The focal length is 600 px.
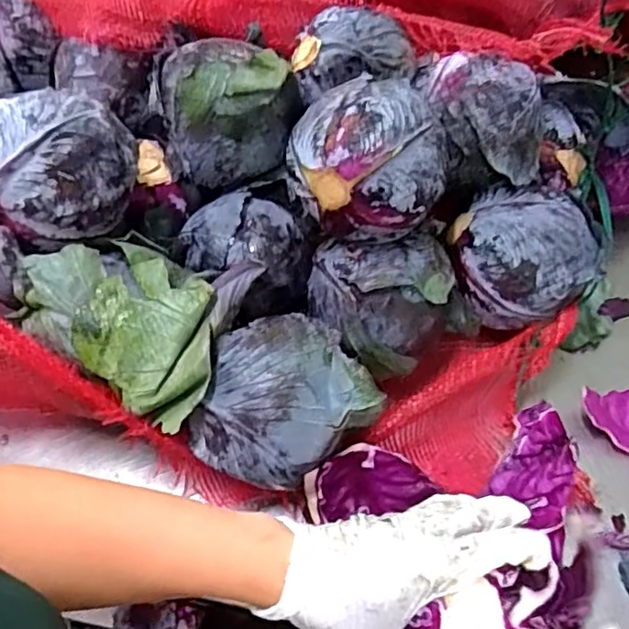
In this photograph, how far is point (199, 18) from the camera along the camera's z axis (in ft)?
1.98

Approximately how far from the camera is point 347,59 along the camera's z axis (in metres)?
0.53

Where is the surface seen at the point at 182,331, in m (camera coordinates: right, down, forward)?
(-0.104, 0.013, 0.472)

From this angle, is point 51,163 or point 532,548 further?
point 51,163

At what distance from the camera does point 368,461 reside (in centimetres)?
47.2

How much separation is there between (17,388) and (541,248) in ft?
1.52

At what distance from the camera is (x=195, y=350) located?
454mm

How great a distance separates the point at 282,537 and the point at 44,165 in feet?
1.04

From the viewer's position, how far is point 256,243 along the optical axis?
0.54 metres

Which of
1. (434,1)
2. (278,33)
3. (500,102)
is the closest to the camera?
(500,102)

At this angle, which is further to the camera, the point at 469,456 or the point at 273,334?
the point at 469,456

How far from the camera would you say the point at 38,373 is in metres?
0.47

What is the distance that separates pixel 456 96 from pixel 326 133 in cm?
13.2

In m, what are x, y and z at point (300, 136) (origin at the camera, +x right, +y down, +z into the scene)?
(-0.012, -0.146, 0.490)

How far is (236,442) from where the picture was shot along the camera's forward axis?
45.0cm

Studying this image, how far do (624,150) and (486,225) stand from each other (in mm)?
215

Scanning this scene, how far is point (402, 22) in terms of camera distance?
574 millimetres

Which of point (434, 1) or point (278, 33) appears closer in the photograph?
point (278, 33)

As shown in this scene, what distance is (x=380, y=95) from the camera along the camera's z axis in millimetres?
468

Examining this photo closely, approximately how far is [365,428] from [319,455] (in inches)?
2.22

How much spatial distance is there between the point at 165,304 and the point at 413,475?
24.0 cm

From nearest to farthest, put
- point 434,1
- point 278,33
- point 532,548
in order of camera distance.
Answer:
point 532,548, point 278,33, point 434,1

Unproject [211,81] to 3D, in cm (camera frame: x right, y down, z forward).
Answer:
(-8.7, -19.7, 50.7)
